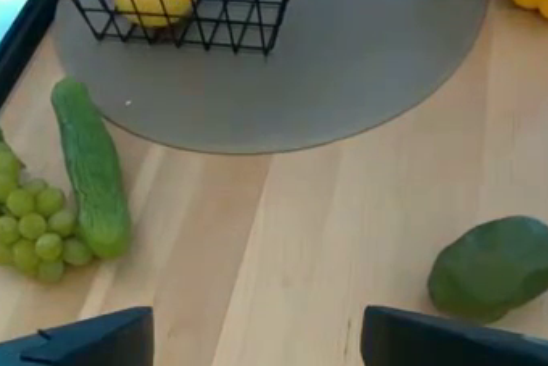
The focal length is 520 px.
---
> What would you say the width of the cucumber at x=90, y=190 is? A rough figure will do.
39 millimeters
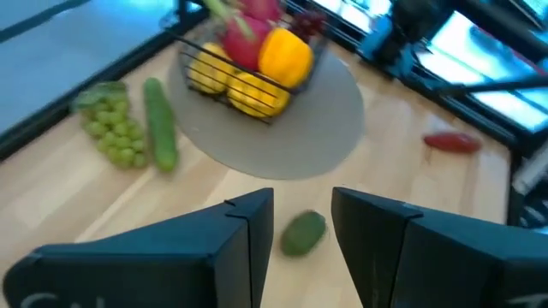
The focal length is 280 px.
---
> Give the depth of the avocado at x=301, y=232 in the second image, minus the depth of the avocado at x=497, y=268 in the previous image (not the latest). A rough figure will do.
95 millimeters
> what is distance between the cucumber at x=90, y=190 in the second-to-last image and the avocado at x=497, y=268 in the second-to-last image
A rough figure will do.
252 millimeters
